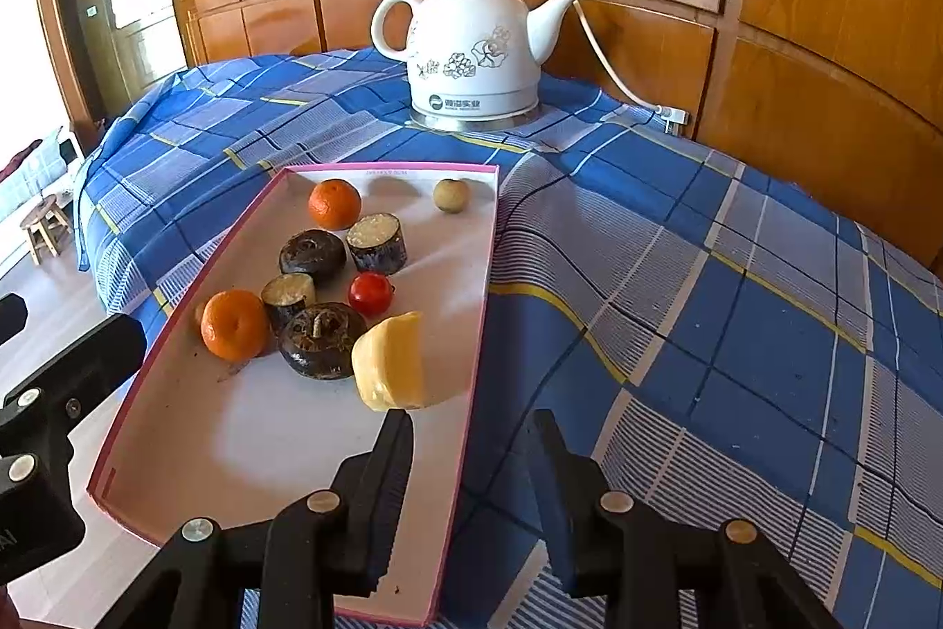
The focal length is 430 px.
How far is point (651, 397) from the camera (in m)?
0.216
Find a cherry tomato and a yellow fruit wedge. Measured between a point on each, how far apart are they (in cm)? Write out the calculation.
Cherry tomato: pixel (372, 290), depth ≈ 23.6 cm
Yellow fruit wedge: pixel (387, 362), depth ≈ 18.7 cm
Offset in the image plane ≈ 3.9 cm
Depth offset = 23.6 - 18.7 = 4.9 cm
Total distance = √(offset in the image plane² + depth offset²) = √(3.9² + 4.9²) = 6.3 cm
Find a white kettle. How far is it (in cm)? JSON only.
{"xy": [476, 50], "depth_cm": 36.3}
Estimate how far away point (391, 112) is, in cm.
47.5
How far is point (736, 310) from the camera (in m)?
0.260
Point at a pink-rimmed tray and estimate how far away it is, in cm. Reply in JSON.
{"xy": [206, 437], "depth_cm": 19.4}
